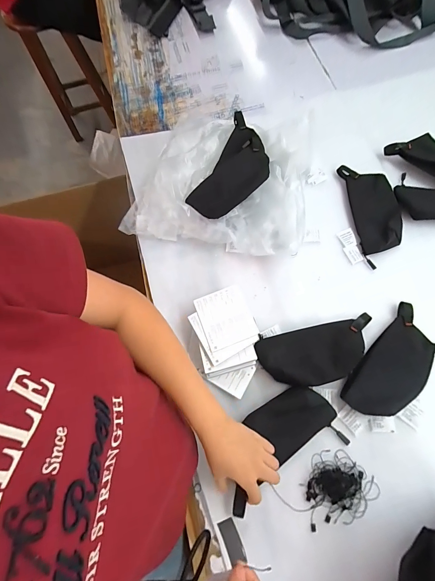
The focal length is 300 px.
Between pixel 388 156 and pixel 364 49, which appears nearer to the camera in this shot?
pixel 388 156

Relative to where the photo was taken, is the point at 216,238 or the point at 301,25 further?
the point at 301,25

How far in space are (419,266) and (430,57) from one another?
2.703 feet

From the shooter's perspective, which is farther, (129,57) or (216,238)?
(129,57)

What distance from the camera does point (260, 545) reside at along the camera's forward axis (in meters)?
0.48

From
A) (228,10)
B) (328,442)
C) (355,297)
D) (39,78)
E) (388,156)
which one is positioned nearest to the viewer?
(328,442)

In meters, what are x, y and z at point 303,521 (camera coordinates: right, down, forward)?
(0.135, 0.356, 0.482)

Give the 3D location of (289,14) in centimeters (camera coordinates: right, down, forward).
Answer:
(24.6, -94.0, 93.3)

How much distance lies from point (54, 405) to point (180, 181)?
0.51 m

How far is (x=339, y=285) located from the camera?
0.59 meters

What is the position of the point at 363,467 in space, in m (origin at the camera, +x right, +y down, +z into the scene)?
(0.238, 0.283, 0.493)

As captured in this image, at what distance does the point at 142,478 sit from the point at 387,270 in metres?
0.56

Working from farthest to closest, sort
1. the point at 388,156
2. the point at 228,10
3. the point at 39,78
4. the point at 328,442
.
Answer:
1. the point at 39,78
2. the point at 228,10
3. the point at 388,156
4. the point at 328,442

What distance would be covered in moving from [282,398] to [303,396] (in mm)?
36

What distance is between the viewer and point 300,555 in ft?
1.57

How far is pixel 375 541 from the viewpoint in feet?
1.50

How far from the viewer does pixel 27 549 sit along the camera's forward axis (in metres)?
0.18

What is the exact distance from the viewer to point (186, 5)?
3.427 feet

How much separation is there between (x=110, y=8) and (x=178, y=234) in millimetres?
993

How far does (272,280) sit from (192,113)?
53.9cm

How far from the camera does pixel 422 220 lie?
624 mm

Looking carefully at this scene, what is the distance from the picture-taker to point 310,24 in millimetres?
899

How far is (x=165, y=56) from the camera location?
87.8 cm
